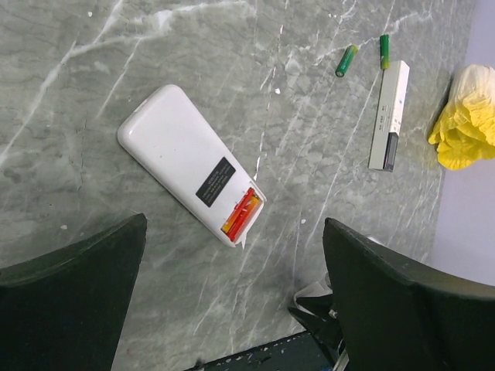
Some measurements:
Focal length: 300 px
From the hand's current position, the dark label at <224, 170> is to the left.
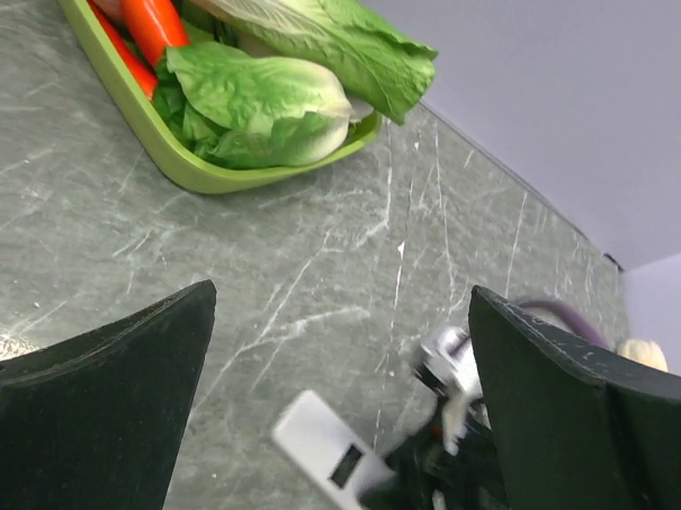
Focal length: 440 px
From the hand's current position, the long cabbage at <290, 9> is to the left.
